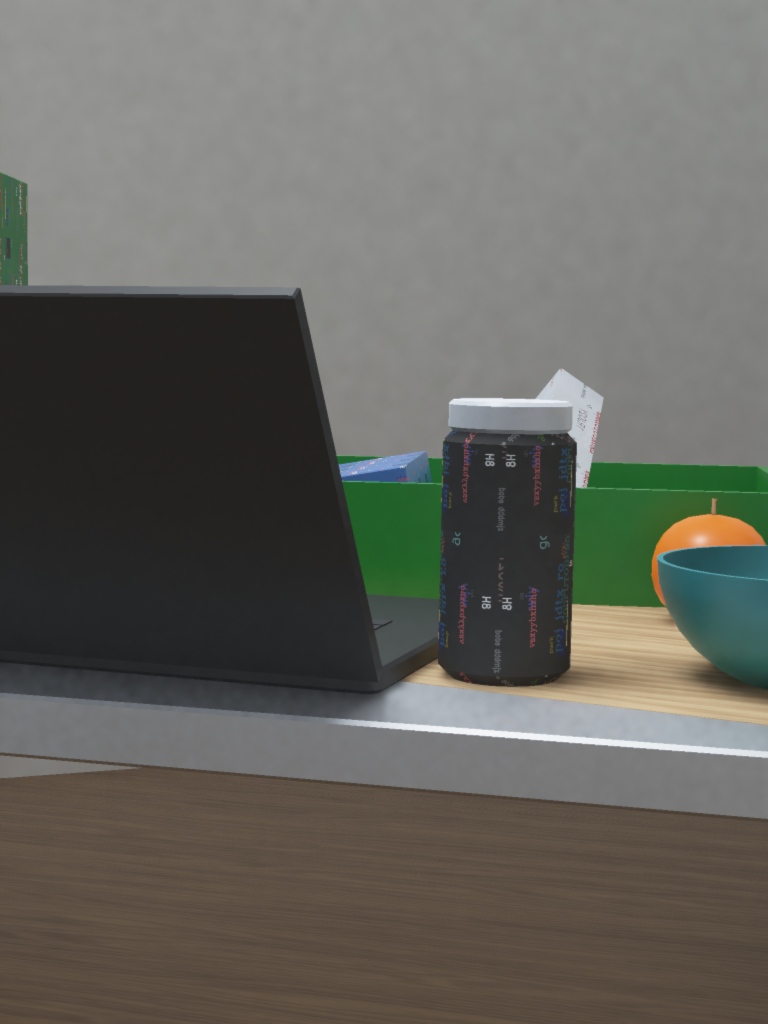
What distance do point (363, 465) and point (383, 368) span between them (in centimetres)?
290.6

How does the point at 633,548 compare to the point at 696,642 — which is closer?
the point at 696,642

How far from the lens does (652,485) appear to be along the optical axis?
4.319 feet

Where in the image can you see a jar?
(507, 542)

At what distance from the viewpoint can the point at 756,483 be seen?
130.7cm

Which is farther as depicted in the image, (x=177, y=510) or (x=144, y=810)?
(x=144, y=810)

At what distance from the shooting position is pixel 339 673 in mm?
787

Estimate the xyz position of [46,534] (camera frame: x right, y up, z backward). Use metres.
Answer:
(-0.157, -0.010, -0.783)

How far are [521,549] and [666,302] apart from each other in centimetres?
367.7

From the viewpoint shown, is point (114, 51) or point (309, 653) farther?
point (114, 51)

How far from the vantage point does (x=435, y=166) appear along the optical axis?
161.61 inches

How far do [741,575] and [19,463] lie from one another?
388mm

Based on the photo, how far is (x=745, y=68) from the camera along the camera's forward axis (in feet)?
14.39

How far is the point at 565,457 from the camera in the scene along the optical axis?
0.81 meters

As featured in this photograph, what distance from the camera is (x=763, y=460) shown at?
452.4 cm

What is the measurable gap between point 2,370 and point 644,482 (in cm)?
69.8

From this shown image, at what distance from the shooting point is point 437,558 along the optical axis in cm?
108.6

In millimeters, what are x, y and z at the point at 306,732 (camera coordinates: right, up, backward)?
(-34, -97, -739)
